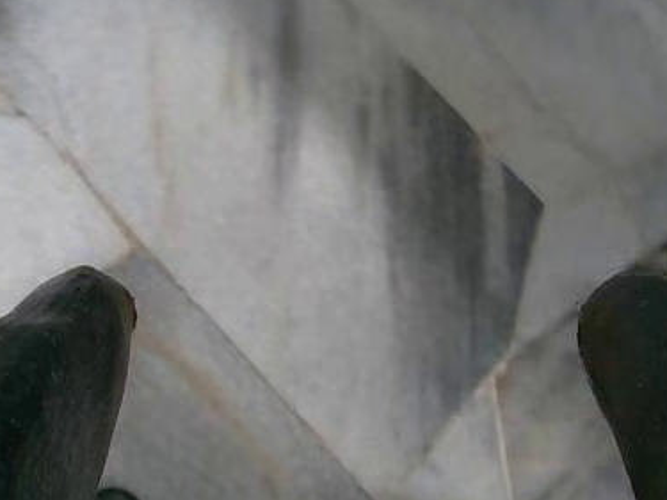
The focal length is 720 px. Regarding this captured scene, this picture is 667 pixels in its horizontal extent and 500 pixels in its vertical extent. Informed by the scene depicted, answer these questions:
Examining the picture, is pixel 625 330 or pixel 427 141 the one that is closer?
pixel 625 330

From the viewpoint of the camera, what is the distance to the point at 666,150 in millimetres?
779

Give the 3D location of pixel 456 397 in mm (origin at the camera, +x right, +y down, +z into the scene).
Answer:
(114, 138, 679)

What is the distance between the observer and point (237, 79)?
69.8 cm

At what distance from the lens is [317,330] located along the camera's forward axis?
26.24 inches

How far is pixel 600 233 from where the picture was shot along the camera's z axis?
73.3cm

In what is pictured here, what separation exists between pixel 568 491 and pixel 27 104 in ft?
2.05

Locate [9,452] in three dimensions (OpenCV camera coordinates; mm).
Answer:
(-28, 18, 60)

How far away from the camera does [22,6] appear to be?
67.8cm

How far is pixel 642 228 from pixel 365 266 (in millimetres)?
292

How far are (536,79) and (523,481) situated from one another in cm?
40.2

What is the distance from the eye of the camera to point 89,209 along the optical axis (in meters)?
0.65

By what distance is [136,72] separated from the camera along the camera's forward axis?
683mm

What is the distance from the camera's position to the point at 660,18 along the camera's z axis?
2.709 ft

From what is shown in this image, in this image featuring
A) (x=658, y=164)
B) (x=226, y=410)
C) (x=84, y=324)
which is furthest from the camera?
(x=658, y=164)

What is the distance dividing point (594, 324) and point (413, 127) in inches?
24.87

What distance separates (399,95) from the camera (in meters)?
0.72

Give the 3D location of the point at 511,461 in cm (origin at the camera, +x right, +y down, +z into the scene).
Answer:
(16.6, 19.8, 67.9)

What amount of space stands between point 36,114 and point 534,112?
48.9 centimetres

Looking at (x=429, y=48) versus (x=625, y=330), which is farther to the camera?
(x=429, y=48)

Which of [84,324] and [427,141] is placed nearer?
[84,324]

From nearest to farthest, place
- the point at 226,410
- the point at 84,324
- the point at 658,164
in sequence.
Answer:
the point at 84,324 → the point at 226,410 → the point at 658,164

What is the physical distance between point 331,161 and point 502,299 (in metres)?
0.21
